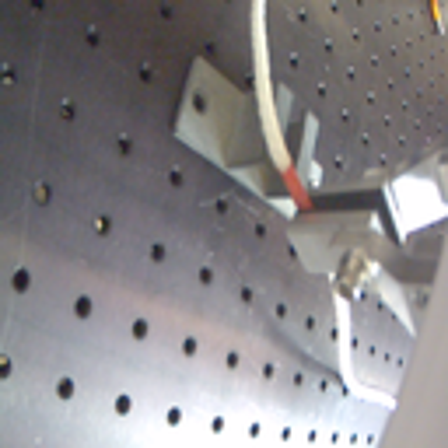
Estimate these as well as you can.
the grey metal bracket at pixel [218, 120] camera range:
158 millimeters
